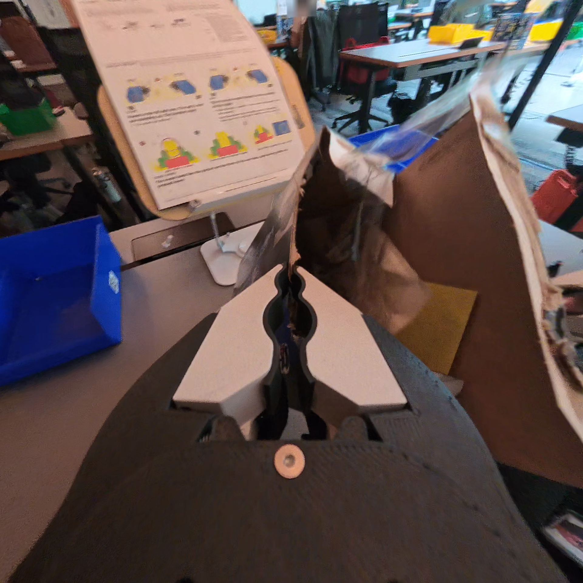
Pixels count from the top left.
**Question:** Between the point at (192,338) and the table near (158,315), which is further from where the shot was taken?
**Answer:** the table near (158,315)

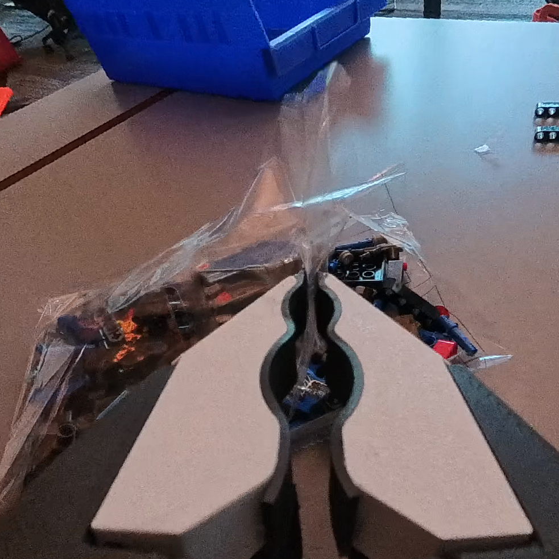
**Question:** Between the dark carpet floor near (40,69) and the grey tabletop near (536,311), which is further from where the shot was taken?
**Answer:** the dark carpet floor

